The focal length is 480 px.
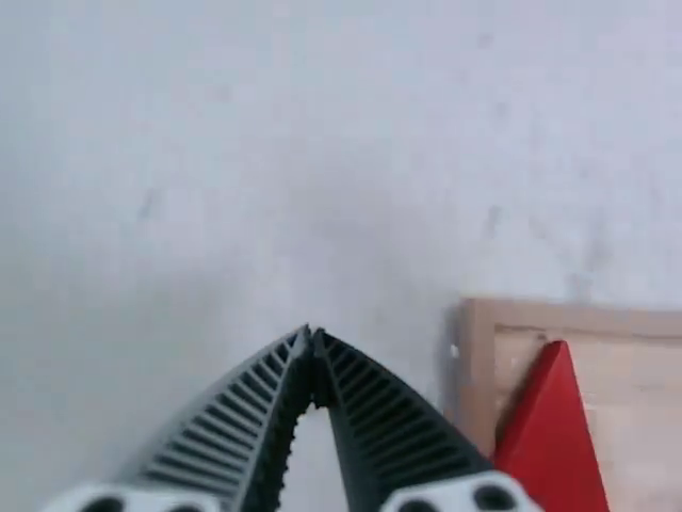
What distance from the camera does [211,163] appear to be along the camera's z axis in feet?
0.558

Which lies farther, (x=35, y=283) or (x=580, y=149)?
(x=580, y=149)

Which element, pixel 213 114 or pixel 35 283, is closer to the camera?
pixel 35 283

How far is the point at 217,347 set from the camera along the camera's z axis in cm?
15.5

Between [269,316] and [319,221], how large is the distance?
0.123ft

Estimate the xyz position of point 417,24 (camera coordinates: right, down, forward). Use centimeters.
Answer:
(3.1, -9.5, 19.7)

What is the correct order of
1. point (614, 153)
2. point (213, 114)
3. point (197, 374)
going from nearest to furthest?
point (197, 374) < point (213, 114) < point (614, 153)

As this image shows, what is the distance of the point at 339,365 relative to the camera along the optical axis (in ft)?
0.354

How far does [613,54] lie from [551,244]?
3.72 inches

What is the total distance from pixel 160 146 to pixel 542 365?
15.1 centimetres

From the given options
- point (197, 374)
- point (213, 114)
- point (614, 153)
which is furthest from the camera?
point (614, 153)

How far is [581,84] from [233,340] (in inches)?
6.79

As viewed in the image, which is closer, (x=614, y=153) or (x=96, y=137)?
(x=96, y=137)

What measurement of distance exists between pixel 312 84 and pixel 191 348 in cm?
10.6

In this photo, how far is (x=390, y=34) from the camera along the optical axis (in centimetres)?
19.4

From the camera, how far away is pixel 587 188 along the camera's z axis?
0.189m

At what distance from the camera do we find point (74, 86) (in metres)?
0.171

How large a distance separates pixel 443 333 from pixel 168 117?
123 mm

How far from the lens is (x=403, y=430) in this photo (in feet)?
0.294

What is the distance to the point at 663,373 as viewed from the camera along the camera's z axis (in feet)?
0.561

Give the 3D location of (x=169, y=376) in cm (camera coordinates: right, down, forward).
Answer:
(-5.3, 3.7, 15.1)

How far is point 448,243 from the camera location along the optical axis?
0.573ft

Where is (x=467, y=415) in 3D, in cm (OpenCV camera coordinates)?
(4.1, 5.1, 15.6)
